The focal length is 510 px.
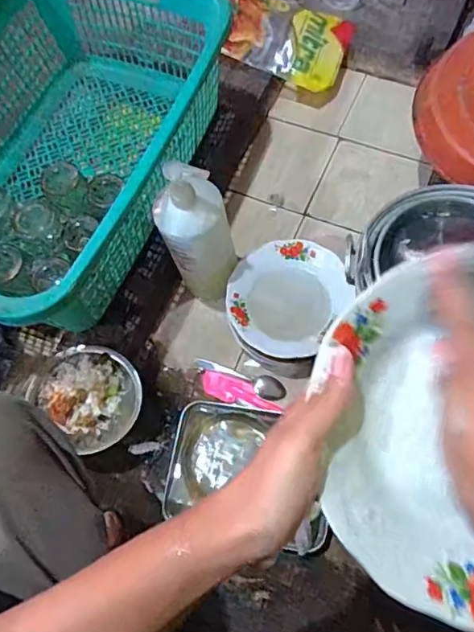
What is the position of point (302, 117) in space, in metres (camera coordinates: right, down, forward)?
(0.137, -0.418, 1.065)

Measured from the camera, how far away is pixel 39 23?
0.909m

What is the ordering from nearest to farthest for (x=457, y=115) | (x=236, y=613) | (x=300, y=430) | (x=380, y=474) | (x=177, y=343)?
(x=300, y=430), (x=380, y=474), (x=236, y=613), (x=457, y=115), (x=177, y=343)

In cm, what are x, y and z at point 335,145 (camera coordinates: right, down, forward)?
(20.1, -34.8, 103.6)

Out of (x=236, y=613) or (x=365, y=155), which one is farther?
(x=365, y=155)

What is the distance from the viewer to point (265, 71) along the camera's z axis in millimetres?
1038

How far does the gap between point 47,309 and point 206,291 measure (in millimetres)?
305

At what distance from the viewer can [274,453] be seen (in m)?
0.281

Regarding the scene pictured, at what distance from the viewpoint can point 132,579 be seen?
11.07 inches

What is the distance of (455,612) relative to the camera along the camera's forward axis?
0.289 metres

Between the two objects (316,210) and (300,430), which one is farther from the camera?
(316,210)

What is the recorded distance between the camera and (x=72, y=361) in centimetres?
84.4

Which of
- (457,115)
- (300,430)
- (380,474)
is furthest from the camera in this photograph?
(457,115)

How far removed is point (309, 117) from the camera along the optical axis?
106.5 cm

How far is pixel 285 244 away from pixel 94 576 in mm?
665

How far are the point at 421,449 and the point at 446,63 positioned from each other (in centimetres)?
72.7

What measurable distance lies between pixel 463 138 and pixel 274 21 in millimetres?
487

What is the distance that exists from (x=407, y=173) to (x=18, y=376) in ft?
2.624

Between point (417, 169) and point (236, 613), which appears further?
point (417, 169)

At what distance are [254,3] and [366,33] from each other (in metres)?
0.255

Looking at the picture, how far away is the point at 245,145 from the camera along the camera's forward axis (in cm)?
105.0

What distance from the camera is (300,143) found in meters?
1.042

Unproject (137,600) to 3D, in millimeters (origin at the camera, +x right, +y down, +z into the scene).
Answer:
(-53, 151, 277)
